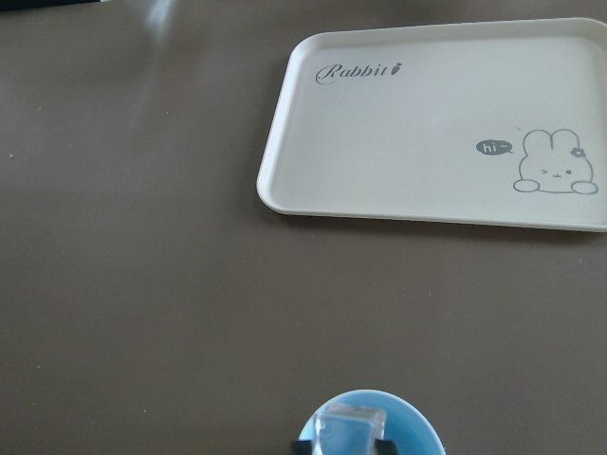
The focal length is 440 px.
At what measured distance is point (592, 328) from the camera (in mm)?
295

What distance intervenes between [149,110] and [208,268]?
22.4 centimetres

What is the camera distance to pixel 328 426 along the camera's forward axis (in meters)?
0.212

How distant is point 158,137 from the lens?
1.555 ft

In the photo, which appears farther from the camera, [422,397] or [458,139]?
[458,139]

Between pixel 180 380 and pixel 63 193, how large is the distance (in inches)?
10.10

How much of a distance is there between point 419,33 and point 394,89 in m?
0.074

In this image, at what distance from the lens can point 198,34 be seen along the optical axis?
54.2 centimetres

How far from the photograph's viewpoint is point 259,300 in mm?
360

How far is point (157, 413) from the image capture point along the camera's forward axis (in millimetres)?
335

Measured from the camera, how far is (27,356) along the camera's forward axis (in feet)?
1.264

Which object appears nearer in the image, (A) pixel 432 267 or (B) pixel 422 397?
(B) pixel 422 397

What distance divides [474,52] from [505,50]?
0.092ft

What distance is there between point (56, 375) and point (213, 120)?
282 millimetres

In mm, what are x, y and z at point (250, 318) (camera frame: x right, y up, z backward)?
(-43, -74, -355)

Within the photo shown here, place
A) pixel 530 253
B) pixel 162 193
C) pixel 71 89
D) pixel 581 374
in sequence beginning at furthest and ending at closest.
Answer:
pixel 71 89, pixel 162 193, pixel 530 253, pixel 581 374

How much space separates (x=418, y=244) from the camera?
1.152 ft

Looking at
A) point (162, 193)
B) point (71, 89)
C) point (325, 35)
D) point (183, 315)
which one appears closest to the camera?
point (183, 315)

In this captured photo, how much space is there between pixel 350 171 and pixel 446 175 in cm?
8.3

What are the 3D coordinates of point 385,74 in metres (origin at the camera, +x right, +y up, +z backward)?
(0.081, 0.152, -0.440)

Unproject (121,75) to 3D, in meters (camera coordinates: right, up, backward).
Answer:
(-0.225, 0.186, -0.540)

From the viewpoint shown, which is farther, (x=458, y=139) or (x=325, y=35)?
(x=325, y=35)

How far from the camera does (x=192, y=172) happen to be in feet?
1.445
